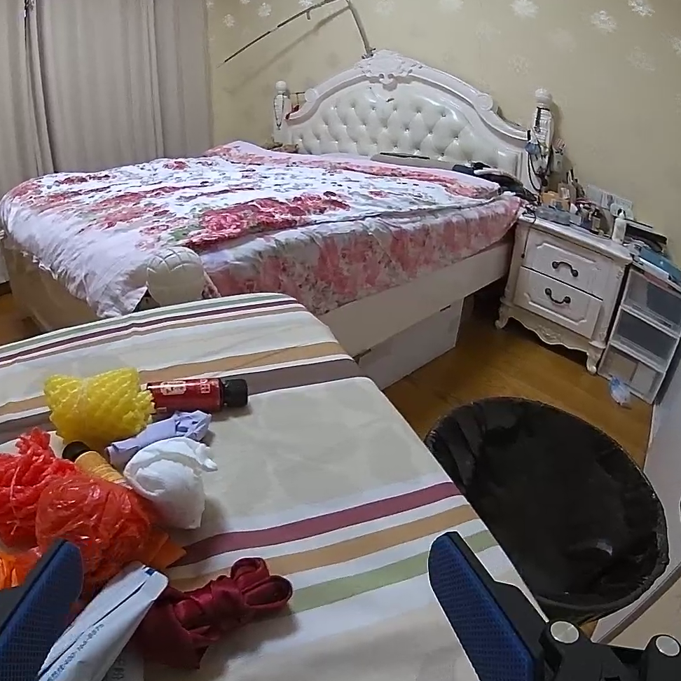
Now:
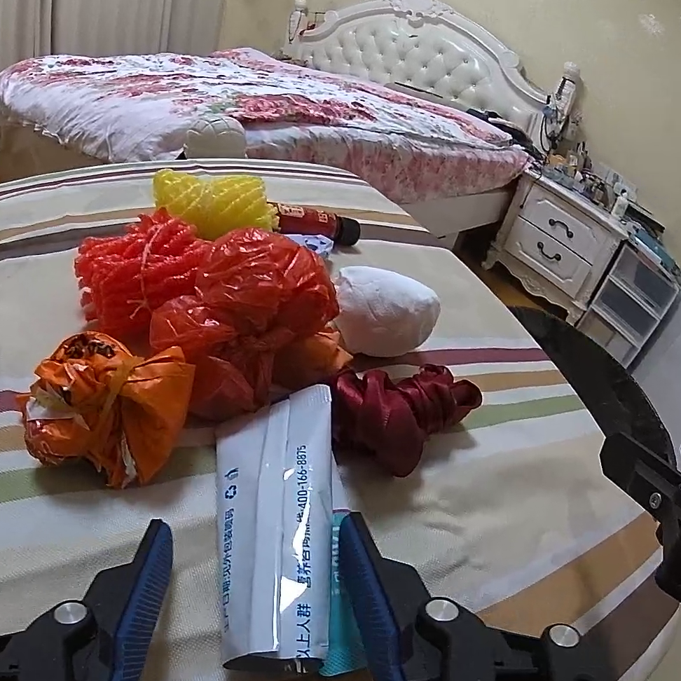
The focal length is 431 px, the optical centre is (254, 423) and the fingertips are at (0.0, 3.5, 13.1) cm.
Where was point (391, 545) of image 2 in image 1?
out of view
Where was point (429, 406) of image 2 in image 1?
[222, 610]
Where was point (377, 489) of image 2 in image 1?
[178, 677]
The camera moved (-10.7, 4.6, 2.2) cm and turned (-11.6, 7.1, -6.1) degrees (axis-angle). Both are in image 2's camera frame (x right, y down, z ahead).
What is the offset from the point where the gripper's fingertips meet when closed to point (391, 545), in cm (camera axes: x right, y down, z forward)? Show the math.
Same point in image 1: out of view, so can't triangulate
Depth ≈ 13.6 cm
Right of the camera ≈ 4.6 cm
Down from the camera ≈ 4.1 cm
Offset = (right, down, depth) - fingertips = (4.6, 4.1, 13.6) - (0.0, 3.5, 13.1) = (4.6, 0.6, 0.5) cm
Between the fingers? maybe
